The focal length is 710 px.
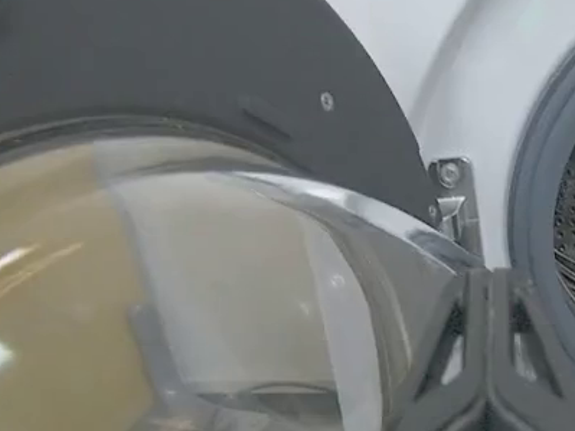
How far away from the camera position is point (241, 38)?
270mm

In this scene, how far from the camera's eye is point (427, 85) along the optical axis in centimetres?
41.6

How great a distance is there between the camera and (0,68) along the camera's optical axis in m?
0.207

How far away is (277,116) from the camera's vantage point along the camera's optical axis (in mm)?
285

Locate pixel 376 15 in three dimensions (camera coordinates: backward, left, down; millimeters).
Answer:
(-407, -49, -113)

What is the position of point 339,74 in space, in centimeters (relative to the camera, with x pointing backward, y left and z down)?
(-31.4, -2.2, -6.1)

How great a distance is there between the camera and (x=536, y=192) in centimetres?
41.8

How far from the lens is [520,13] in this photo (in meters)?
0.389

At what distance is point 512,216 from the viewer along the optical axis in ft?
1.410

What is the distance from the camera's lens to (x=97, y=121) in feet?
0.767

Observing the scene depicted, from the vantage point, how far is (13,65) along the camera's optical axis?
0.687 feet
